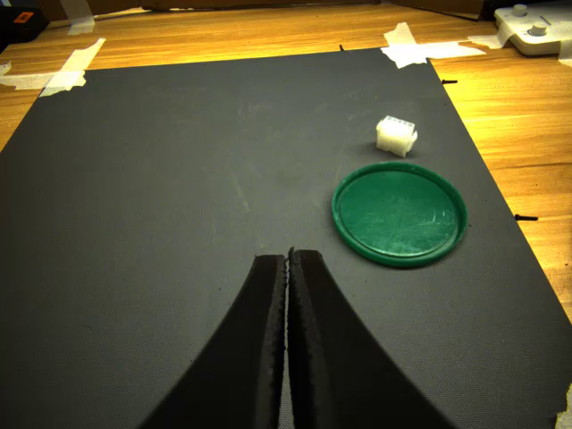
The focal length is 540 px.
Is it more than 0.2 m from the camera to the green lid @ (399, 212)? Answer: Yes
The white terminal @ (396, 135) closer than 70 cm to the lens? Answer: Yes
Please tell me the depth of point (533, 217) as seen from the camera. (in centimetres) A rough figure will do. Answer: That's 33 cm.
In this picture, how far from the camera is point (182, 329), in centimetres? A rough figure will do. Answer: 30 cm.
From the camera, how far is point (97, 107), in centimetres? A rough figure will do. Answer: 45 cm from the camera.
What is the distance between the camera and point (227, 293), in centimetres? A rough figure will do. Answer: Point (227, 293) sits about 31 cm away.
